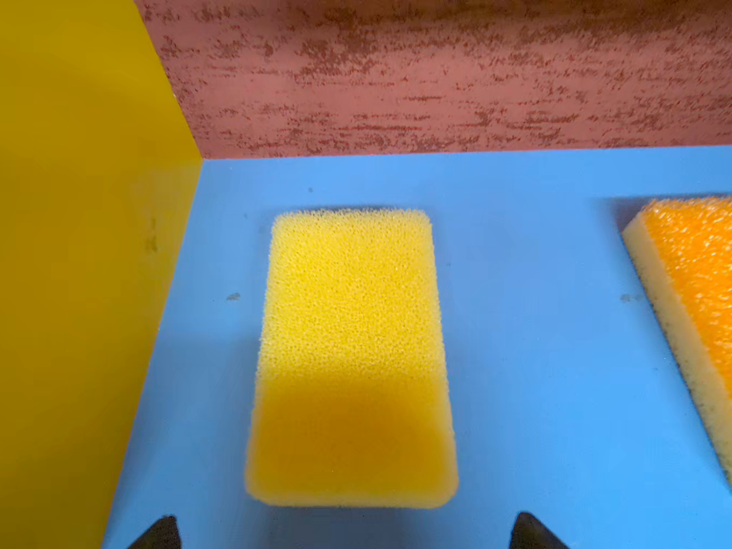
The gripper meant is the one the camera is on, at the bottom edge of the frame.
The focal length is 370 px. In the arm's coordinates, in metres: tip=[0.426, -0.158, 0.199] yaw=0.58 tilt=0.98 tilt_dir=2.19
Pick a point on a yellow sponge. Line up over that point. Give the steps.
Yellow sponge: pixel (350, 357)
Going straight down, the gripper lands at: (347, 541)
Error right in the image ≈ 0.003 m
Error up in the image ≈ 0.055 m
Image right, in the arm's axes = (cos(yaw), sin(yaw)) = (cos(0.58), sin(0.58)) = (0.836, 0.548)
Image up, in the arm's axes = (-sin(yaw), cos(yaw)) = (-0.548, 0.836)
Move = error right * image right + error up * image up = 0.003 * (0.836, 0.548) + 0.055 * (-0.548, 0.836) = (-0.028, 0.048) m
New position = tip + move = (0.426, -0.158) + (-0.028, 0.048) = (0.398, -0.110) m
Length of the move = sqrt((-0.028)^2 + 0.048^2) = 0.056 m
Lined up already (within 0.02 m)? 0.056 >= 0.02, so no
